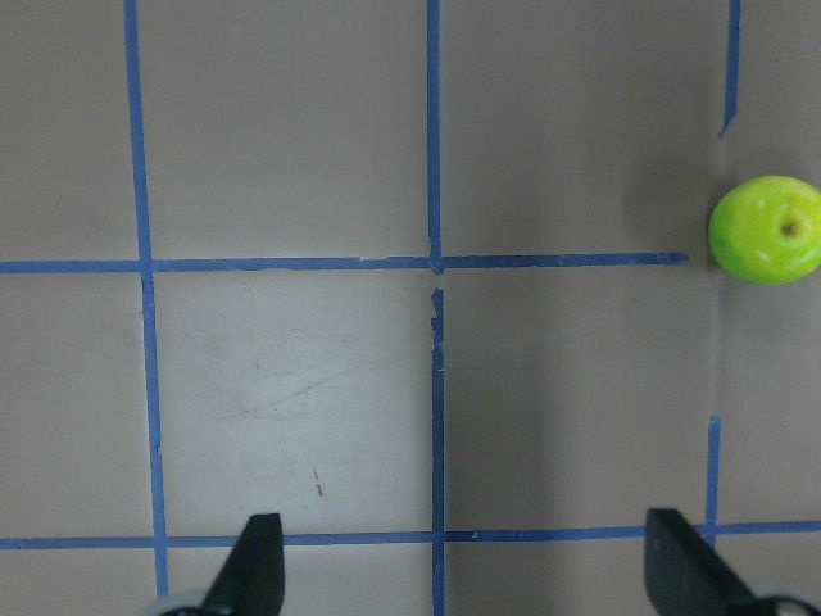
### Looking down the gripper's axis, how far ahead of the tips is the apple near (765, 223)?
Counting only the direction the gripper points, the apple near (765, 223) is ahead of the jaw tips by 11.6 in.

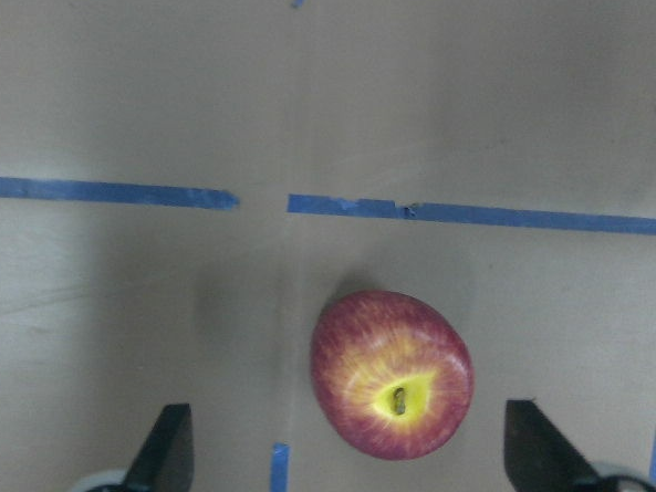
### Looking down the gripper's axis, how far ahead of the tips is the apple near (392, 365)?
Counting only the direction the gripper points, the apple near (392, 365) is ahead of the jaw tips by 2.6 in.

